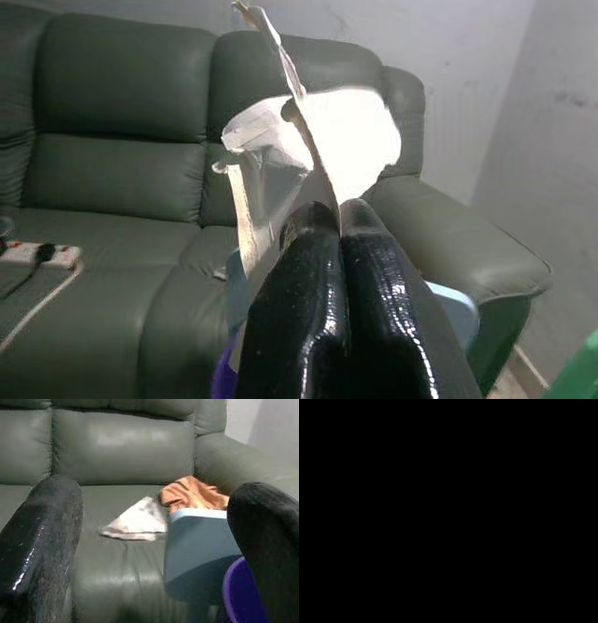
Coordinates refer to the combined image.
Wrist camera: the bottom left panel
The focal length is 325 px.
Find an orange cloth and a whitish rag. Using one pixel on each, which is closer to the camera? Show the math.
Orange cloth: pixel (192, 494), depth ≈ 97.7 cm
Whitish rag: pixel (134, 522), depth ≈ 85.9 cm
Compare the depths: 85.9 < 97.7
Answer: whitish rag
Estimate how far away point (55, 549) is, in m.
0.070
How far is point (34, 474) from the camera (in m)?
0.964
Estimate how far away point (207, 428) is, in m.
1.195
